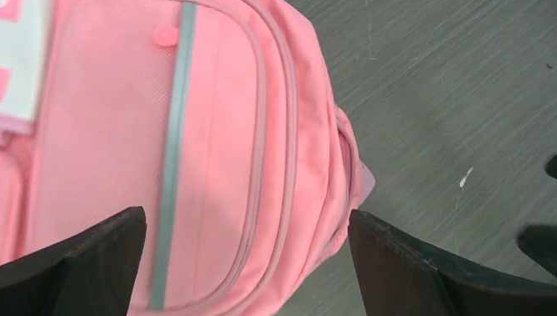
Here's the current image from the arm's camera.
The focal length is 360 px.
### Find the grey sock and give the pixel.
no grey sock in view

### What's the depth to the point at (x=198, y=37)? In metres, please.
0.246

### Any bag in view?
yes

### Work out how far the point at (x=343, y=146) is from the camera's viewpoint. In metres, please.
0.310

